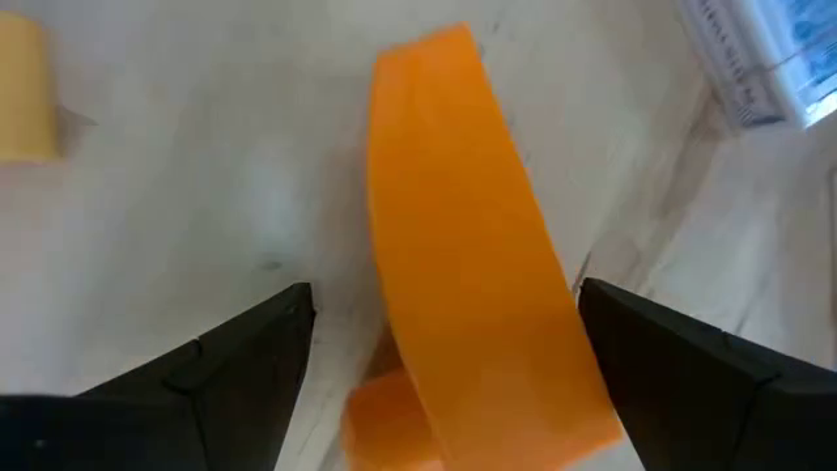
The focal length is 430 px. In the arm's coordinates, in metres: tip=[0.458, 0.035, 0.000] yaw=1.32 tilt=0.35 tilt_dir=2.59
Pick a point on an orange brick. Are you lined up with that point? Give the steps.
Orange brick: pixel (478, 283)
Where the gripper would land: (456, 305)
Offset right in the picture ≈ 0.000 m
Offset up in the picture ≈ 0.009 m
Picture right, in the arm's axes = (cos(yaw), sin(yaw)) = (cos(1.32), sin(1.32)) = (0.248, 0.969)
Picture up, in the arm's axes = (-sin(yaw), cos(yaw)) = (-0.969, 0.248)
Move = offset right × picture right + offset up × picture up = 0.000 × (0.248, 0.969) + 0.009 × (-0.969, 0.248) = (-0.009, 0.002) m
Target = tip + move = (0.458, 0.035) + (-0.009, 0.002) = (0.449, 0.037) m
Length of the move = √((-0.009)² + 0.002²) = 0.009 m
Lined up (within 0.02 m)? 0.009 < 0.02, so yes
